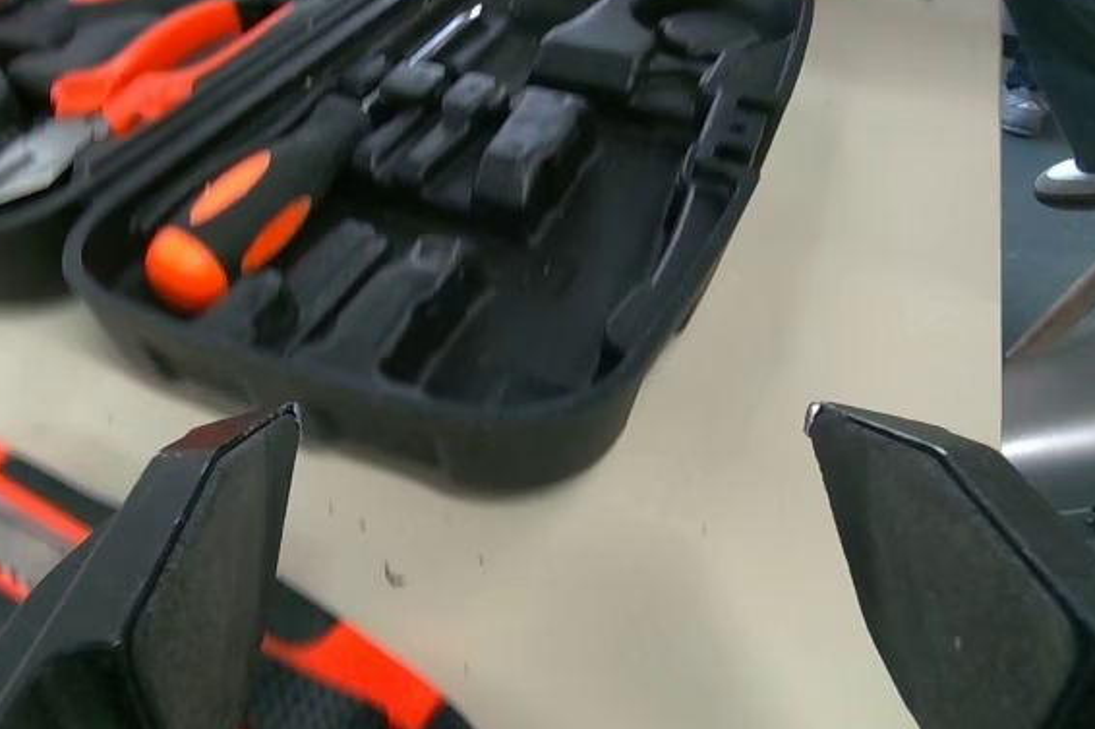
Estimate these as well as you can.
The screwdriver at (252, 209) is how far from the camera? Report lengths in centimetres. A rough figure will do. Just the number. 19
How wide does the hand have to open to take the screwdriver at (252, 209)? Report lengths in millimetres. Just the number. 24
